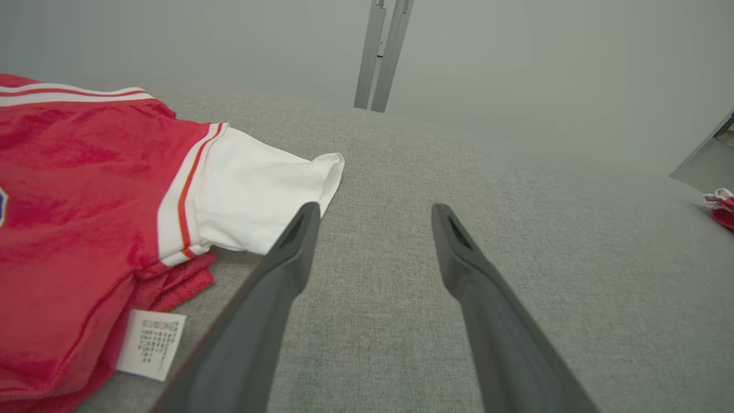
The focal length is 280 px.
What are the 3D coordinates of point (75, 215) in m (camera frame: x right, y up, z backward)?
(-0.149, -0.010, -0.136)

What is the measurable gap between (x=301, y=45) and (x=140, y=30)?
0.331 metres

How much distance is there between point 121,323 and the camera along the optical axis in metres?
0.120

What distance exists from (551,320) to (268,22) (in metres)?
0.668

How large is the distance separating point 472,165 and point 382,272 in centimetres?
19.2

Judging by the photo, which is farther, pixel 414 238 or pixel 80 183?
pixel 414 238

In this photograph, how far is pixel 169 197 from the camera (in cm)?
17.2

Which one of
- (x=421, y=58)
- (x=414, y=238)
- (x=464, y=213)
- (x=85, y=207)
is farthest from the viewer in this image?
(x=421, y=58)

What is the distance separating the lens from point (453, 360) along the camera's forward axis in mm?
155

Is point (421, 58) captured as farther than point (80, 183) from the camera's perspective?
Yes

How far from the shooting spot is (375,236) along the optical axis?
20.7 centimetres

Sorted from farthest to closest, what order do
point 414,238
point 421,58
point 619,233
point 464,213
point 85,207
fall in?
point 421,58, point 619,233, point 464,213, point 414,238, point 85,207

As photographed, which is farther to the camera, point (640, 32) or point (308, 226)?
point (640, 32)

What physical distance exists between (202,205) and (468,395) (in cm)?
19.6

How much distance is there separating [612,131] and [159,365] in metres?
1.023

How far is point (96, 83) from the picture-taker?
1.049 ft

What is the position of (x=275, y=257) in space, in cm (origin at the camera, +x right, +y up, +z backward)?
(-2.5, -1.7, -7.8)

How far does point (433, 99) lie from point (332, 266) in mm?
608

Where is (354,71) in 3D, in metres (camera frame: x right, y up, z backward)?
(-0.029, 0.288, -0.637)

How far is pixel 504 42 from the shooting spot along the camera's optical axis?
604 millimetres

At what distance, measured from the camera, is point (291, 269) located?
0.256 ft

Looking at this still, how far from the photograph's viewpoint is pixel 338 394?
13.5 centimetres

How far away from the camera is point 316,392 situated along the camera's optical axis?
0.133 metres
